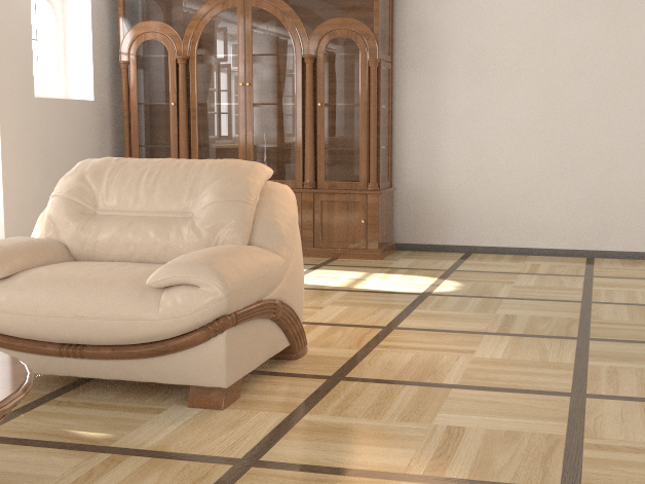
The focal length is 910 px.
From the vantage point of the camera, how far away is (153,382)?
381 centimetres

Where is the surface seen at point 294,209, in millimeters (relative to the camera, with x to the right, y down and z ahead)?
(-126, -150, 4179)

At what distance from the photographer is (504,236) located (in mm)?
7523

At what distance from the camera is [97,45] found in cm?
763

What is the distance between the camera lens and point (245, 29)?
7.39 metres

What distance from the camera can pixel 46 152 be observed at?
7018 mm

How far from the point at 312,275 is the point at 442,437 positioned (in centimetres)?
344

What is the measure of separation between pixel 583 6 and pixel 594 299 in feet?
9.10

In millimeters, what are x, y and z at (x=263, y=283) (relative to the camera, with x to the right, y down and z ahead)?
(-235, 165, 3692)

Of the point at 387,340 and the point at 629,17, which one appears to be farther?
the point at 629,17

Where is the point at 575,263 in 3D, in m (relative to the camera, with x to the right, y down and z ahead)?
(1.98, 0.17, 7.00)

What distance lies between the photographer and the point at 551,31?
7.21m

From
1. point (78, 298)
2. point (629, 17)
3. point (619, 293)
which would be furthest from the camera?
point (629, 17)

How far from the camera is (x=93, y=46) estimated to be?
7583 millimetres

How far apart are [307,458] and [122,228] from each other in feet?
5.16

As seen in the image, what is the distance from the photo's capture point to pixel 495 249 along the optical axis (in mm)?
7556

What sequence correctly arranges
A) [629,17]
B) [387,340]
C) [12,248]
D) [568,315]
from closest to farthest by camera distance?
[12,248], [387,340], [568,315], [629,17]

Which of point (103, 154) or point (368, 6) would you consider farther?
point (103, 154)

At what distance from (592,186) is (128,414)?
195 inches

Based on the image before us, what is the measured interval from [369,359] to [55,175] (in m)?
3.88

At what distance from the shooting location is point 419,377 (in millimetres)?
3831

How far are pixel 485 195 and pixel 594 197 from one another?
2.92 ft

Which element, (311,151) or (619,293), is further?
(311,151)
